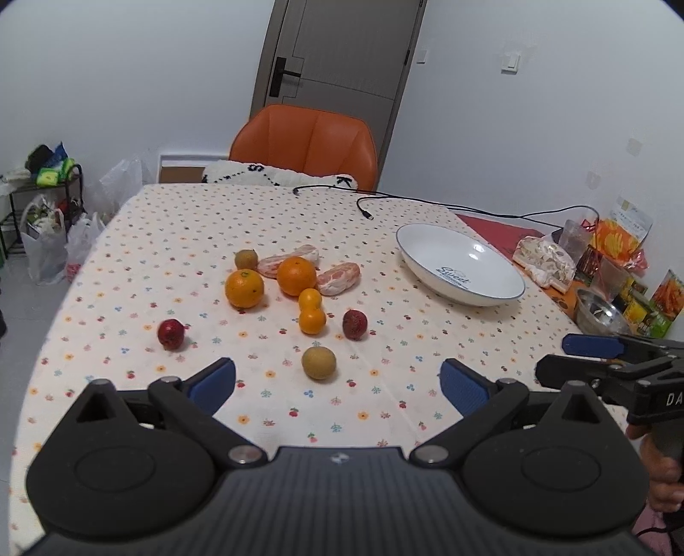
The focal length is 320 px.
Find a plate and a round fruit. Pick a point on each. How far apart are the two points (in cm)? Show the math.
Plate: pixel (452, 263), depth: about 47.6 cm
Round fruit: pixel (243, 284), depth: about 28.0 cm
Offset across the image: about 26.5 cm
Depth offset = 47.6 - 28.0 = 19.6 cm
Straight-line distance = sqrt(offset across the image^2 + depth offset^2) = sqrt(26.5^2 + 19.6^2) = 33.0 cm
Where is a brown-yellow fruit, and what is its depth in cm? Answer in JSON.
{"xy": [246, 259], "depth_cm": 33.7}
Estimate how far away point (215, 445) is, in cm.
6.2
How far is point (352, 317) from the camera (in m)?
0.288
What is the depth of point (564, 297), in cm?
51.1
